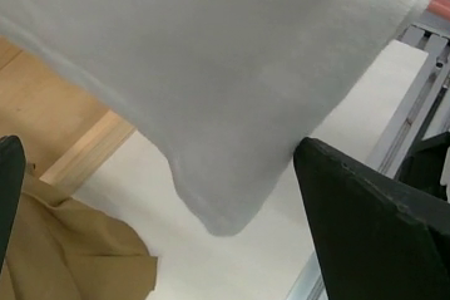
Prompt: How far would the fingers have to move in a straight line to touch the skirt @ x=143, y=10?
A) 44 millimeters
B) 21 millimeters
C) 90 millimeters
D) 185 millimeters
Response: A

